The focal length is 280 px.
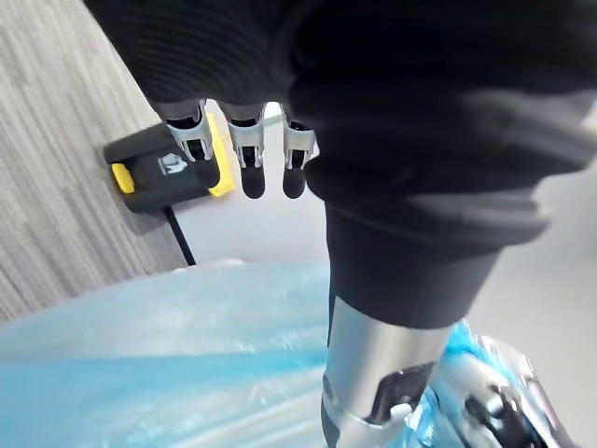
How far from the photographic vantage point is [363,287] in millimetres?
68

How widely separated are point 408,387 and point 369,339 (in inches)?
0.94

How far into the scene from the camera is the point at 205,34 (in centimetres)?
5.9

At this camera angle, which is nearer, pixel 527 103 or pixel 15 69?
pixel 527 103

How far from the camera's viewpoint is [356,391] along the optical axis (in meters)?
0.084

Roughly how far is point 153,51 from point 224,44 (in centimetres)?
1.9

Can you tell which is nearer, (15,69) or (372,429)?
(372,429)

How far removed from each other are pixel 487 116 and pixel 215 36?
0.181 ft

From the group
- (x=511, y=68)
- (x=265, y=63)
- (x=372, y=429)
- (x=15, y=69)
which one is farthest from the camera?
(x=15, y=69)

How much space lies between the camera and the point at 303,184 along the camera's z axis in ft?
0.550

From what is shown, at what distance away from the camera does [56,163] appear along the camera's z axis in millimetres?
796

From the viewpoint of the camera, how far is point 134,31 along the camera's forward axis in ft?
0.202

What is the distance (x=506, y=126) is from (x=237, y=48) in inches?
2.17

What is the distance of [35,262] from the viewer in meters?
0.715

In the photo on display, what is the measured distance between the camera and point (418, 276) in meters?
0.060

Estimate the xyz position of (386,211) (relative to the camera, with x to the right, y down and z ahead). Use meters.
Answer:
(0.017, -0.004, 0.057)

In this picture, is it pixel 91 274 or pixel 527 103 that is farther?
pixel 91 274

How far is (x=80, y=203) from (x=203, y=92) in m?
1.002

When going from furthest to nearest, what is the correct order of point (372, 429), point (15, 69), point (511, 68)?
point (15, 69)
point (372, 429)
point (511, 68)

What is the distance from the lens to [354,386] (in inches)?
3.31

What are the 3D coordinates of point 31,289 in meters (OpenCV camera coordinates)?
(-0.678, 0.142, 0.697)

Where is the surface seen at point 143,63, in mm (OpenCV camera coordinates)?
(-41, -43, 71)

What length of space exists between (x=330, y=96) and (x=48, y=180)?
3.331 ft
